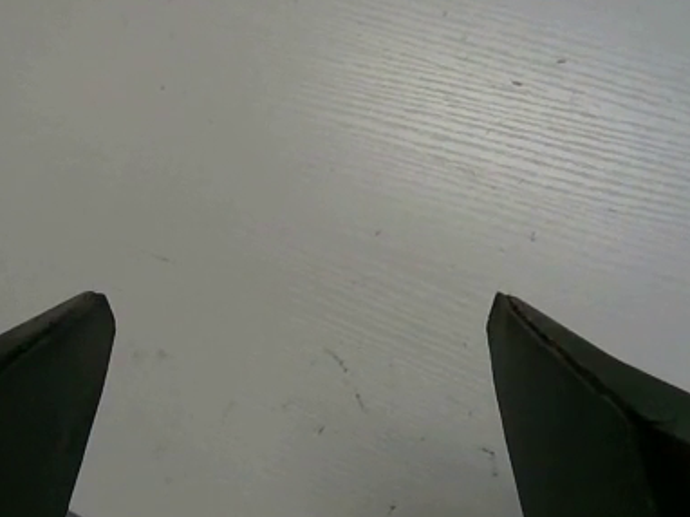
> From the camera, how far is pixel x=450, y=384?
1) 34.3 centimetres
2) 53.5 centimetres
1)
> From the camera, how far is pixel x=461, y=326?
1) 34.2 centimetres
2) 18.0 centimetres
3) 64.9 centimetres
1)
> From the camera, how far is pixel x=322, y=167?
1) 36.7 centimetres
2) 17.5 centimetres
1)
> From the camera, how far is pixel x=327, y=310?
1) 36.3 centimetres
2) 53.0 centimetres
1)
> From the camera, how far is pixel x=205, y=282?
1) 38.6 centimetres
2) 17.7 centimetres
1)
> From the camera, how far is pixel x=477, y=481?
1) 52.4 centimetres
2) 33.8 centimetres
2)
